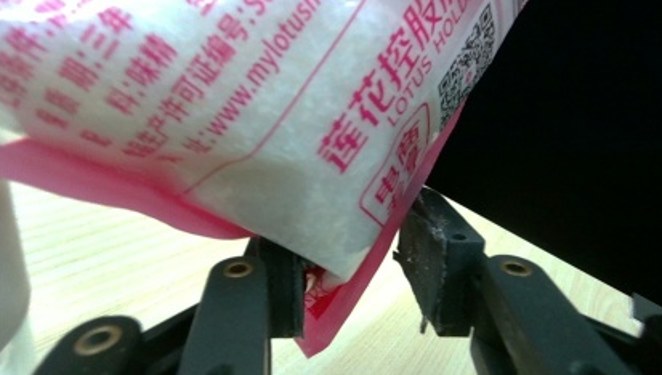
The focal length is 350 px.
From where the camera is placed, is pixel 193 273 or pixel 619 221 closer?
pixel 193 273

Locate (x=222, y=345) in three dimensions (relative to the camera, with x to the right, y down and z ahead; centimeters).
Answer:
(-1.6, 2.4, 5.2)

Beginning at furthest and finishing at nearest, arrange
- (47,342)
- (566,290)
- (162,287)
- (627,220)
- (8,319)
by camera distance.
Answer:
(627,220) → (566,290) → (162,287) → (47,342) → (8,319)

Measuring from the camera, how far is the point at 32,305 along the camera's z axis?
0.144 m

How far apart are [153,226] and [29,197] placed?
0.070 meters

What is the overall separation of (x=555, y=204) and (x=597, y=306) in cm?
10.5

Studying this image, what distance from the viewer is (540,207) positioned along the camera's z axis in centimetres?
34.2

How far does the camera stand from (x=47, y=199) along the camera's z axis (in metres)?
0.200

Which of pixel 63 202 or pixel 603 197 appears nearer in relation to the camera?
pixel 63 202

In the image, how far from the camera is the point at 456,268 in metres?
0.075

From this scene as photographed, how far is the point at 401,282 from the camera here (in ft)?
0.745

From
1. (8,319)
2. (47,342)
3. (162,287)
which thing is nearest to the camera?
(8,319)

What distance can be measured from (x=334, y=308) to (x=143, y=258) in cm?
13.6

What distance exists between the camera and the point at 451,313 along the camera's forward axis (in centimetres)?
7.9

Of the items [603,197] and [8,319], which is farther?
[603,197]

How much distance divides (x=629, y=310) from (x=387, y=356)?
22.5 cm

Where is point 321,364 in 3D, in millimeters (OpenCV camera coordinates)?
(-5, 81, 159)

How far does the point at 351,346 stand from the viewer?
17.3 centimetres

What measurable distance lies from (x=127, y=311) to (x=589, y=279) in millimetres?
340

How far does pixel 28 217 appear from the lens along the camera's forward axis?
0.603ft

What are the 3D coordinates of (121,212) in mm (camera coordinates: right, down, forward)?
(-127, 15, 208)

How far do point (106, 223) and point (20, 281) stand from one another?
0.147 metres

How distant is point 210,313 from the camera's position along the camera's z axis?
0.190 ft
